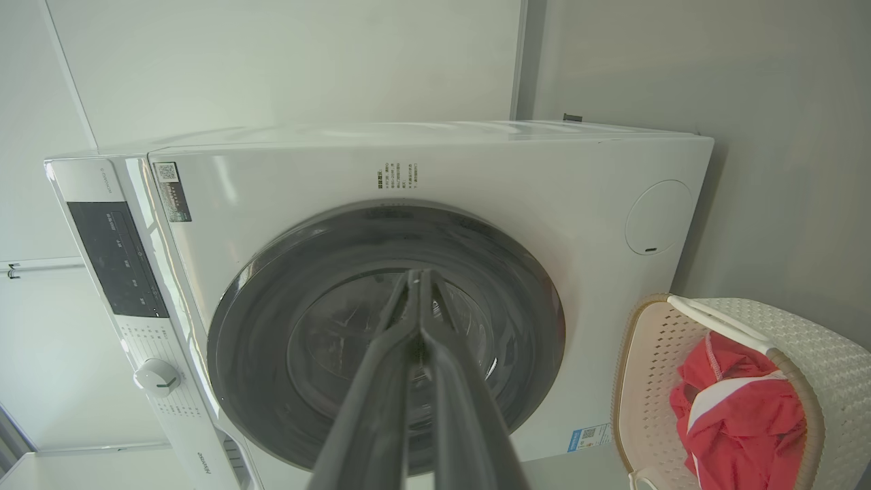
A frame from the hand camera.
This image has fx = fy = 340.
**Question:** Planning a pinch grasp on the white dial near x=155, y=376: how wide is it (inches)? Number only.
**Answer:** 2.2

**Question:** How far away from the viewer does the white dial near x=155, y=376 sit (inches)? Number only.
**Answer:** 18.8

